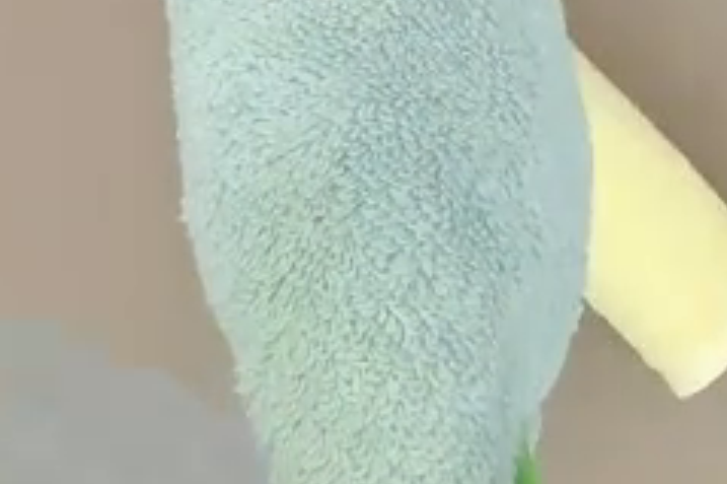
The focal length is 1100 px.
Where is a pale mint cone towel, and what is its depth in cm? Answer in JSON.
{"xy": [369, 205], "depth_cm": 12.7}
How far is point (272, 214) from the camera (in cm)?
12.9
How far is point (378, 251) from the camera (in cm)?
12.4
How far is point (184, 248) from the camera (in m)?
0.610
